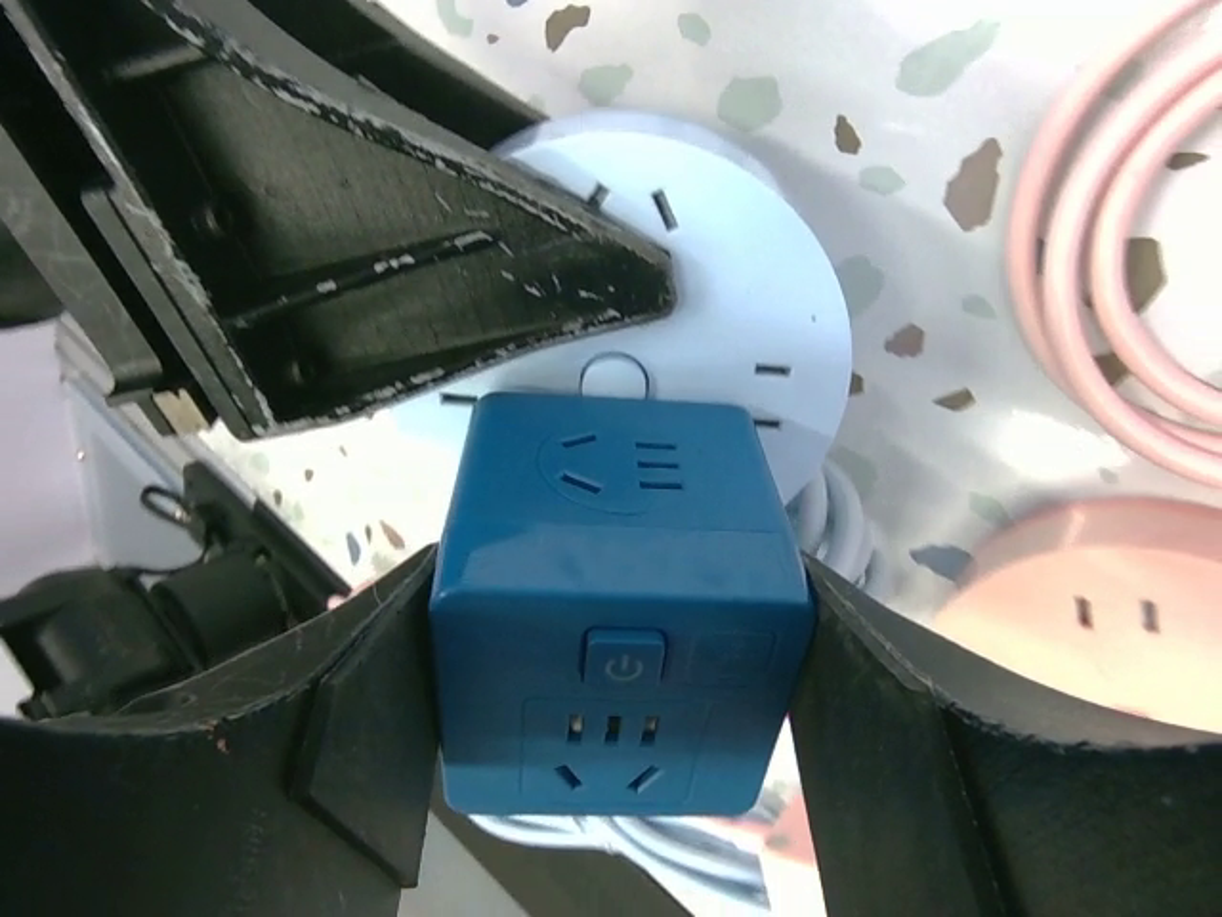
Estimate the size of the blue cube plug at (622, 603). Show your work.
Physical size: about 7.8 cm
Edges: (622, 400), (622, 814)
Size in the image = 814 - 400 = 414 px
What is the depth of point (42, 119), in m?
0.116
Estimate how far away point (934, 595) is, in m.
0.226
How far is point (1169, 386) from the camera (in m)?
0.166
